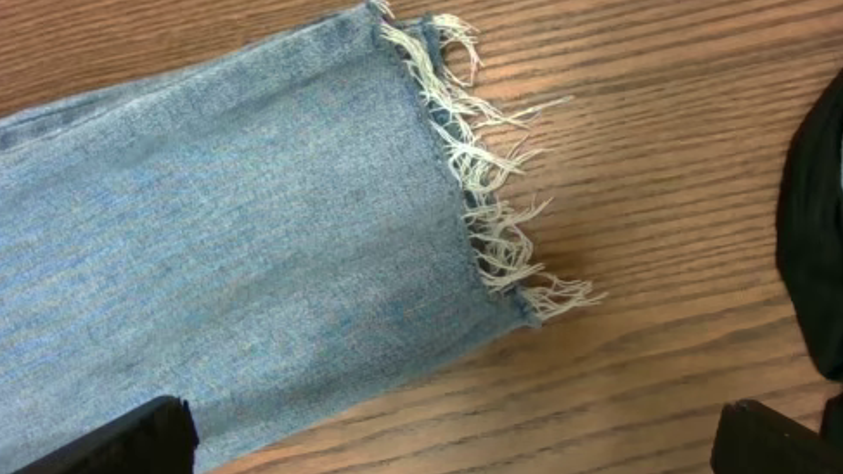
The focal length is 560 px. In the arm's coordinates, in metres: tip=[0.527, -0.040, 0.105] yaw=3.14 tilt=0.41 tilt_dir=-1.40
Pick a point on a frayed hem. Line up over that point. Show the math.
Frayed hem: at (553, 294)
Where the gripper would land: (477, 312)
Gap right in the picture ≈ 0.026 m
Gap up in the picture ≈ 0.006 m
Picture right, in the arm's axes = (cos(yaw), sin(yaw)) = (cos(3.14), sin(3.14)) = (-1.000, 0.002)
Picture up, in the arm's axes = (-sin(yaw), cos(yaw)) = (-0.002, -1.000)
Move = gap right × picture right + gap up × picture up = 0.026 × (-1.000, 0.002) + 0.006 × (-0.002, -1.000) = (-0.026, -0.006) m
New position = tip + move = (0.527, -0.040) + (-0.026, -0.006) = (0.501, -0.046) m
Distance to move = √((-0.026)² + (-0.006)²) = 0.027 m
Already lined up (within 0.02 m)? 0.027 ≥ 0.02, so no
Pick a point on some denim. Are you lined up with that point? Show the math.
Denim: at (187, 239)
Where the gripper would land: (477, 312)
Gap right in the picture ≈ -0.111 m
Gap up in the picture ≈ 0.025 m
Picture right, in the arm's axes = (cos(yaw), sin(yaw)) = (cos(3.14), sin(3.14)) = (-1.000, 0.002)
Picture up, in the arm's axes = (-sin(yaw), cos(yaw)) = (-0.002, -1.000)
Move = gap right × picture right + gap up × picture up = -0.111 × (-1.000, 0.002) + 0.025 × (-0.002, -1.000) = (0.111, -0.025) m
New position = tip + move = (0.527, -0.040) + (0.111, -0.025) = (0.638, -0.065) m
Distance to move = √(0.111² + (-0.025)²) = 0.114 m
Lined up (within 0.02 m)? 0.114 ≥ 0.02, so no
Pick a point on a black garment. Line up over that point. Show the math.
Black garment: at (842, 326)
Where the gripper would land: (477, 312)
Gap right in the picture ≈ 0.120 m
Gap up in the picture ≈ -0.002 m
Picture right, in the arm's axes = (cos(yaw), sin(yaw)) = (cos(3.14), sin(3.14)) = (-1.000, 0.002)
Picture up, in the arm's axes = (-sin(yaw), cos(yaw)) = (-0.002, -1.000)
Move = gap right × picture right + gap up × picture up = 0.120 × (-1.000, 0.002) + (-0.002) × (-0.002, -1.000) = (-0.120, 0.002) m
New position = tip + move = (0.527, -0.040) + (-0.120, 0.002) = (0.407, -0.038) m
Distance to move = √((-0.120)² + 0.002²) = 0.120 m
Already lined up (within 0.02 m)? 0.120 ≥ 0.02, so no
